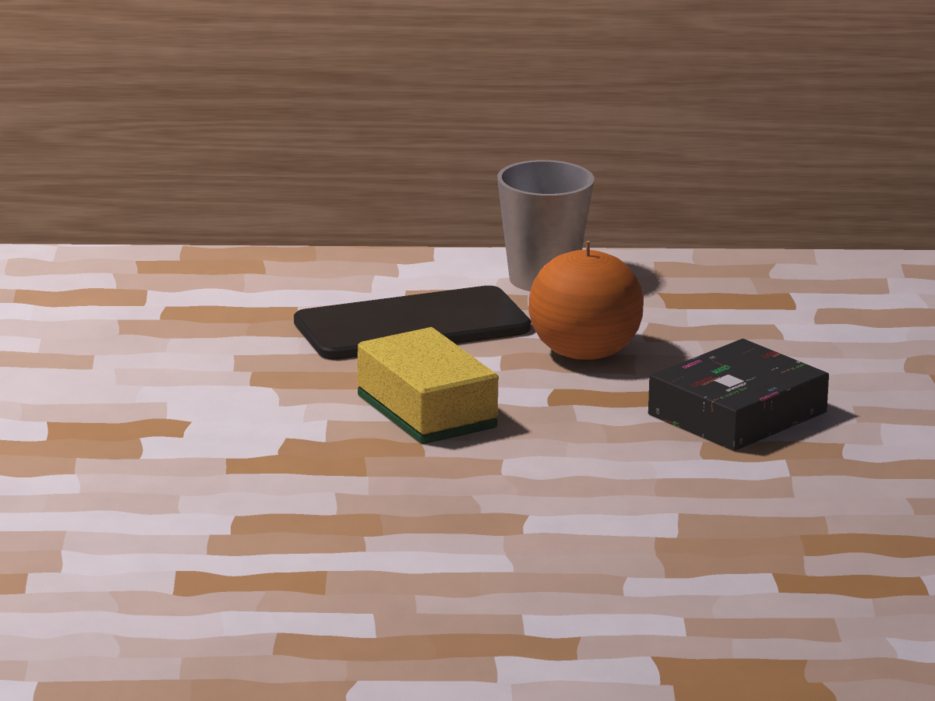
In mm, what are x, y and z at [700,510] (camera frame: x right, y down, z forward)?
(142, 98, 2568)

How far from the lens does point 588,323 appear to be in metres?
2.733

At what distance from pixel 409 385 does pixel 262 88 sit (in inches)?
24.73

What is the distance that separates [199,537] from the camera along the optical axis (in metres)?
2.523

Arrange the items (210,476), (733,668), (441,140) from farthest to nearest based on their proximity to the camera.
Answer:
1. (441,140)
2. (210,476)
3. (733,668)

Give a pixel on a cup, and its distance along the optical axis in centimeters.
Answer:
(542, 214), 284.4 centimeters

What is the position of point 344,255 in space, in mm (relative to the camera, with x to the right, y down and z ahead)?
(-86, -67, 2932)

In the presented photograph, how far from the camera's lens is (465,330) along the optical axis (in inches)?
109.99

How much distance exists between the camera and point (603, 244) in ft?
10.762

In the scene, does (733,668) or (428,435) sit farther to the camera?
(428,435)

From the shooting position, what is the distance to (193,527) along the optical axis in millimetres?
2535

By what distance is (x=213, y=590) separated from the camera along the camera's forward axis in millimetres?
2460

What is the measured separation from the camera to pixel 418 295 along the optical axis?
9.340 ft

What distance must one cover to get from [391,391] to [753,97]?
66.2 centimetres

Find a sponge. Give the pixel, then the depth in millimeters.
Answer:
(427, 385), 2641 millimeters

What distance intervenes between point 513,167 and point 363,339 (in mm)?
189

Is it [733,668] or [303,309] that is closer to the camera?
[733,668]

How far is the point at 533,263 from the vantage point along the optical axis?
9.401 feet

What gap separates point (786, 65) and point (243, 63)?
417 millimetres
